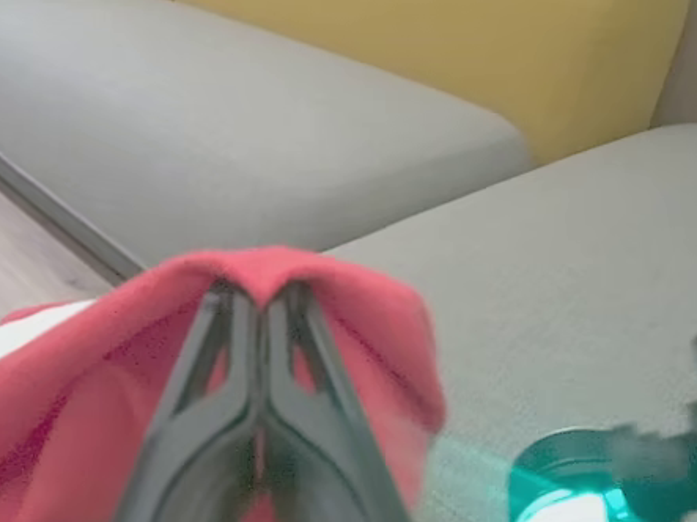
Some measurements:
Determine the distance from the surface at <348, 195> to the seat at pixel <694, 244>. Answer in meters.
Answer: 0.387 meters
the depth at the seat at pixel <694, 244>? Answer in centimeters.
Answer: 83.4 centimeters
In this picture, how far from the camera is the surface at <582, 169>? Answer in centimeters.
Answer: 102.3 centimeters
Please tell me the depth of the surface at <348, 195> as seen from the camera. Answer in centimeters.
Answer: 95.8 centimeters
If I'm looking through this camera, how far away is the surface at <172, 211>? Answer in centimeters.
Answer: 106.0 centimeters
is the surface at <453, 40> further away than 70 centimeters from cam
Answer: yes
